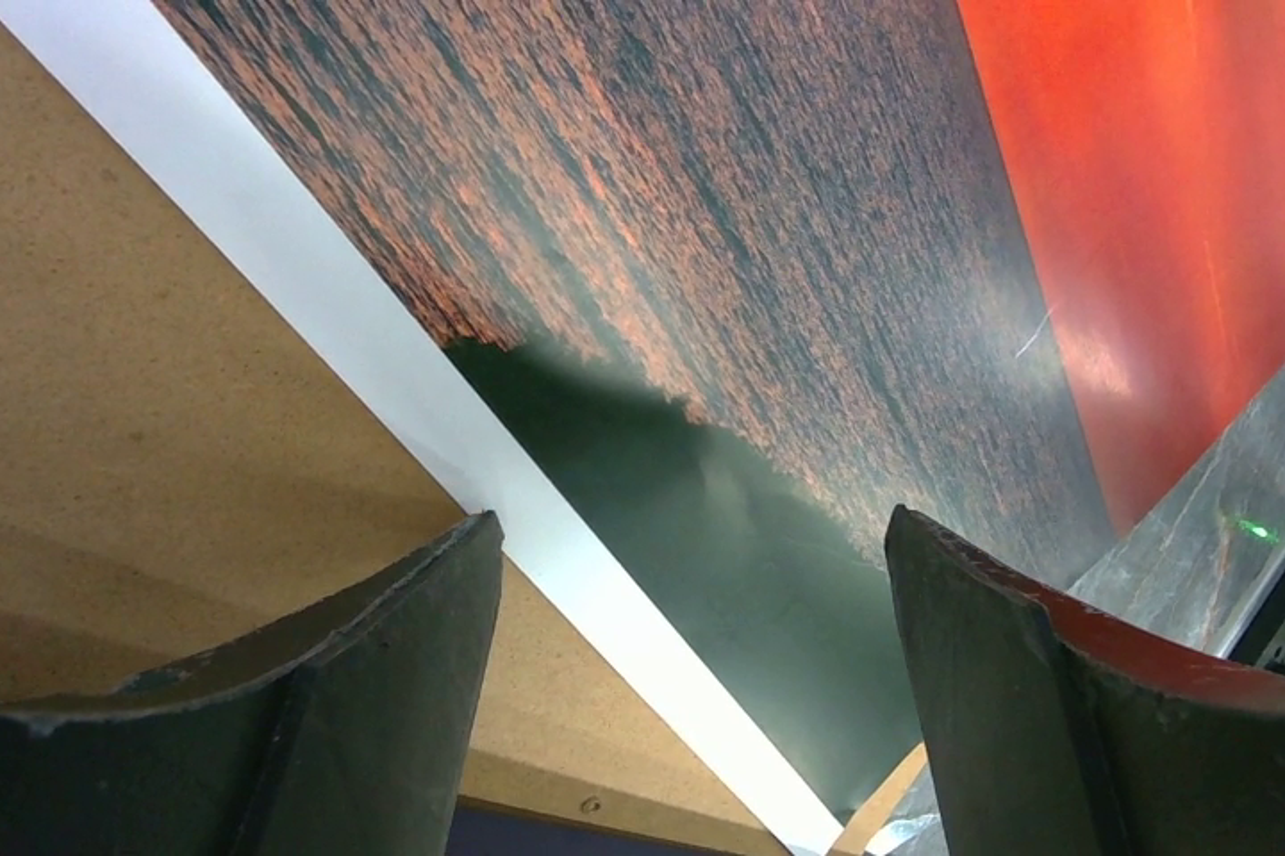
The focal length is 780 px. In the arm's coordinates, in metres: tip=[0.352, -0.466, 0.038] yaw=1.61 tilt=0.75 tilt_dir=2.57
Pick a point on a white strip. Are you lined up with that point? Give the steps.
White strip: at (106, 45)
Spot straight below the gripper: (648, 491)
Offset right in the picture ~ -0.081 m
Offset up in the picture ~ 0.080 m
Picture right, in the arm's axes = (cos(yaw), sin(yaw)) = (cos(1.61), sin(1.61)) = (-0.039, 0.999)
Picture up, in the arm's axes = (-sin(yaw), cos(yaw)) = (-0.999, -0.039)
Move = offset right * picture right + offset up * picture up = -0.081 * (-0.039, 0.999) + 0.080 * (-0.999, -0.039) = (-0.077, -0.084) m
New position = tip + move = (0.352, -0.466) + (-0.077, -0.084) = (0.275, -0.550) m
Distance to move = sqrt((-0.077)**2 + (-0.084)**2) = 0.114 m
Lined up (within 0.02 m)? 0.114 >= 0.02, so no
